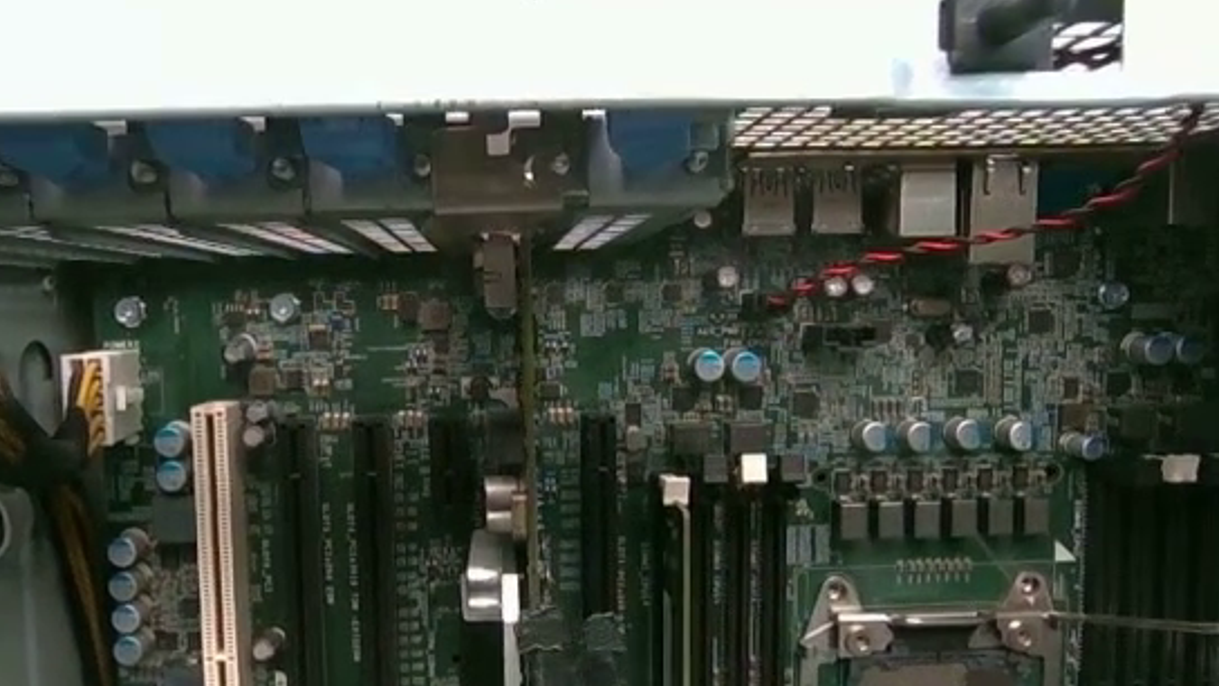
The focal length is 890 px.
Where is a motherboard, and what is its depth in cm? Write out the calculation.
Position in the image: (727, 469)
Edges: (109, 467), (1093, 487)
Size in pixels = sqrt((1093 - 109)^2 + (487 - 467)^2) = 984 px
True size: about 27.6 cm
Distance = focal length * true size / size in pixels = 890 * 27.6 / 984 = 25.0 cm
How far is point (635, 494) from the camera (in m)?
0.245
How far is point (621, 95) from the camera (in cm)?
8.9
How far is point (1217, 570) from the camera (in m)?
0.251
